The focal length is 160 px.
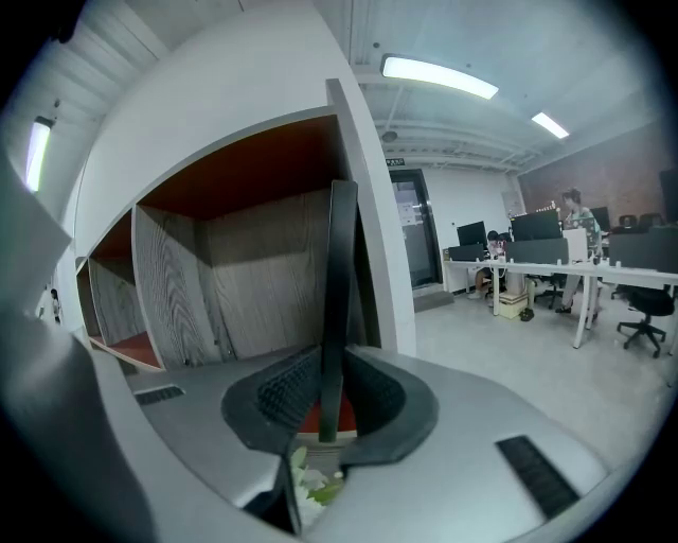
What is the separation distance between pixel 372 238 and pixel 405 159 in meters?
3.157

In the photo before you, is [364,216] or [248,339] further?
[248,339]

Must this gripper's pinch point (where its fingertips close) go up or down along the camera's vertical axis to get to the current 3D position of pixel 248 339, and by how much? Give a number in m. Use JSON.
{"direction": "down", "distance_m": 0.073}

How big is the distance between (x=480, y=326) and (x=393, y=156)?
3003 millimetres

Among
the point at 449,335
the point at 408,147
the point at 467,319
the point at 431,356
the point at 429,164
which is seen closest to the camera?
the point at 431,356

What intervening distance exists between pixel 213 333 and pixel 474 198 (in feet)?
14.414

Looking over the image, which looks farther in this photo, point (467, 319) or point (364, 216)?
point (467, 319)

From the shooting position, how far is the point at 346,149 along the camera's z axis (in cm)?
9.5

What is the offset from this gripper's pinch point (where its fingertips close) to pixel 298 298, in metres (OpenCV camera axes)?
(-0.052, -0.004, 0.130)

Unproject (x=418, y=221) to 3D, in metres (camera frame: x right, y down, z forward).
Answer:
(1.655, -0.921, 2.978)

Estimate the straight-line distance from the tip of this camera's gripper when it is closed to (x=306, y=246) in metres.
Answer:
0.155

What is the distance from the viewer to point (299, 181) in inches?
7.57

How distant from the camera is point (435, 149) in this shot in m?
2.315

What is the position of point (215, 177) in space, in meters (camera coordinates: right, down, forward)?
(-0.130, -0.095, 0.134)

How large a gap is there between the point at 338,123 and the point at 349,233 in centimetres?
8.7

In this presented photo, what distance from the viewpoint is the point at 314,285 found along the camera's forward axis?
235 mm

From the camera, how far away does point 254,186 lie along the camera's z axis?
177mm

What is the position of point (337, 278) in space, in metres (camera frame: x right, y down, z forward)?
(0.000, 0.007, 0.095)

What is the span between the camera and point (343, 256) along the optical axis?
3.73 inches

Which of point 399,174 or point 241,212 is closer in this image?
point 241,212

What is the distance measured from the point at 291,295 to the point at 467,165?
14.548 feet

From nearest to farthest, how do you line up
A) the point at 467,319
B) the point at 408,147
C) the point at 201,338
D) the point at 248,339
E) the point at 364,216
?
the point at 364,216
the point at 201,338
the point at 248,339
the point at 467,319
the point at 408,147

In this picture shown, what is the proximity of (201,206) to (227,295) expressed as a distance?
0.147m

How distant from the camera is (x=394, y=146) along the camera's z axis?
2.288 meters

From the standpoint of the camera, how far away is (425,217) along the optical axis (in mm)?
2958

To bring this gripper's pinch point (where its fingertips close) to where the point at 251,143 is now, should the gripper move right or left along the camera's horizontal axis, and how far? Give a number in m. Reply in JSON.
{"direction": "left", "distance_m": 0.066}

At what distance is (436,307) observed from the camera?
2.624 meters
